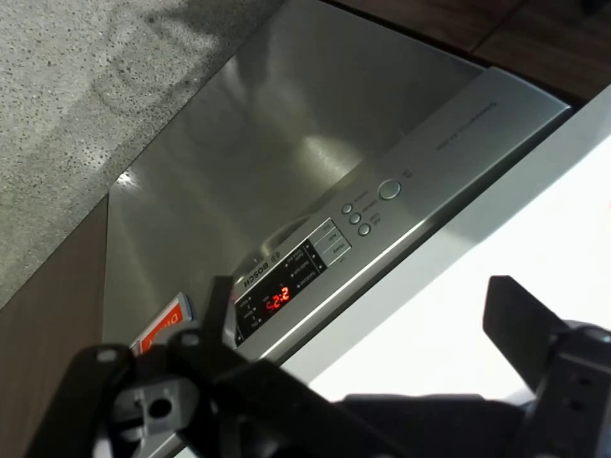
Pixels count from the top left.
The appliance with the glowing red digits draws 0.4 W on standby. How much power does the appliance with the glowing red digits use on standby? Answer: It uses 0.4 W on standby.
Report the depth value at the point at 90,84. Answer: 990mm
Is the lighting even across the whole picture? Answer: No, the white surface on the right is very bright while other areas are dim and shadowed.
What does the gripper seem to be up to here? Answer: Possibly operating a kitchen appliance
Who's closer to the camera, the point at 244,334 or the point at 2,180? Answer: the point at 244,334
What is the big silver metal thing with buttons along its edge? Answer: It is a stainless steel dishwasher.
